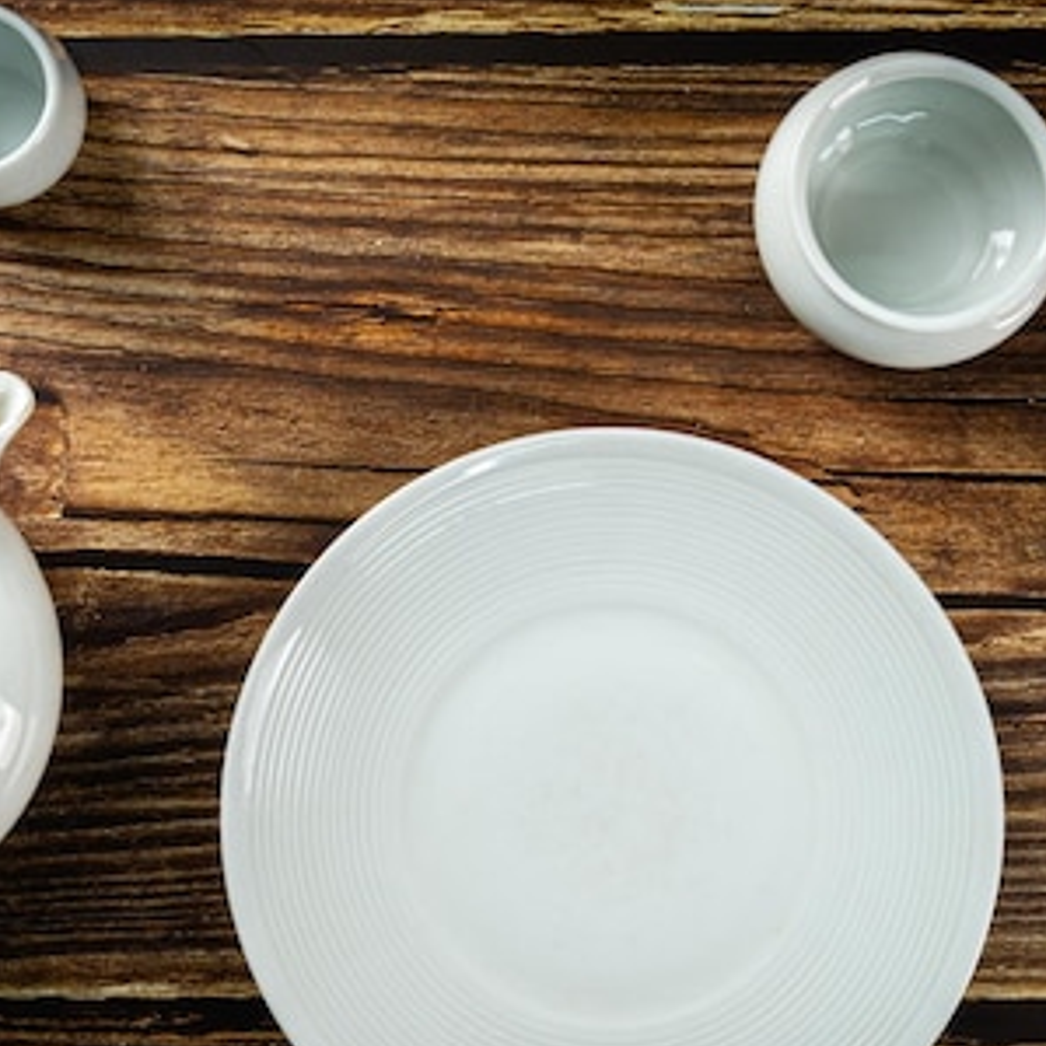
How far from the white ceramic plate at (613, 816) is the white ceramic cup at (914, 211)? Use centimetres. Roughly is fine. Tell me briefly.
Answer:
Around 19 centimeters.
depth of the white ceramic cup at (914, 211)
Use centimetres. Roughly is fine. Answer in a sentence.
Answer:
It's about 65 centimeters away.
Looking at this photo, what's the depth of the white ceramic plate? Use centimetres. Roughly is fine. Tell me briefly.
Answer:
Estimated at 64 centimeters.
